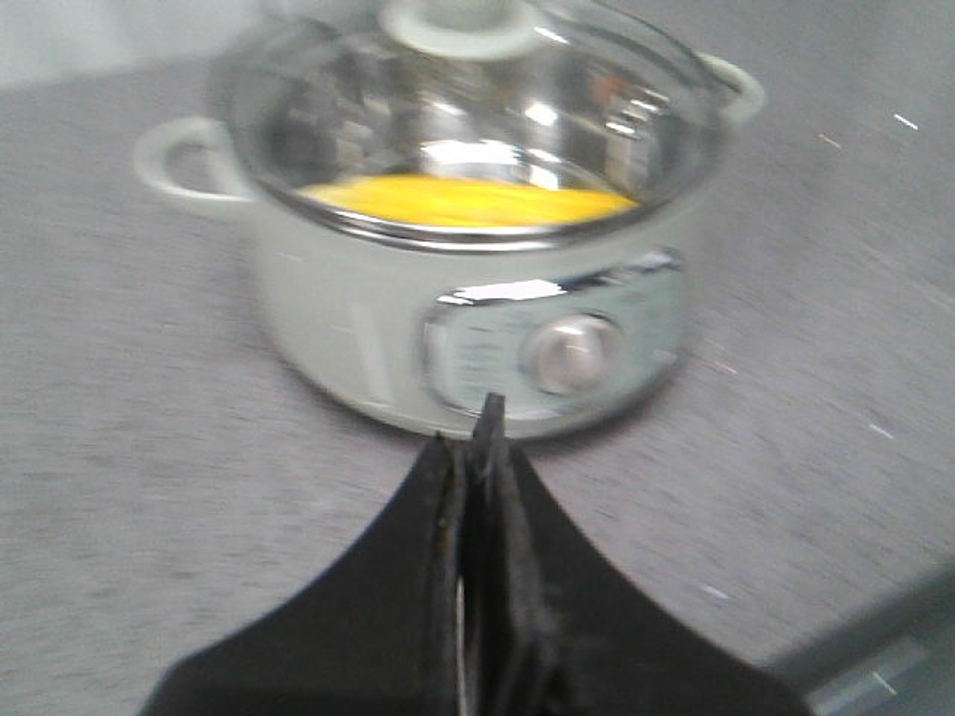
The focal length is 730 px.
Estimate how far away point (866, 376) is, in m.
0.40
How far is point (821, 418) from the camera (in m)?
0.38
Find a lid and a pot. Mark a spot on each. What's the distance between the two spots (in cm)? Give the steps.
Lid: pixel (555, 96), depth ≈ 43.1 cm
Pot: pixel (409, 316), depth ≈ 29.5 cm
Gap in the image plane ≈ 15.0 cm
Depth gap = 43.1 − 29.5 = 13.6 cm
Straight-line distance = √(gap in the image plane² + depth gap²) = √(15.0² + 13.6²) = 20.2 cm
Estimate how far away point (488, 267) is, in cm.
27.5
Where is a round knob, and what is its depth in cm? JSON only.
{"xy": [572, 354], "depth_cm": 29.6}
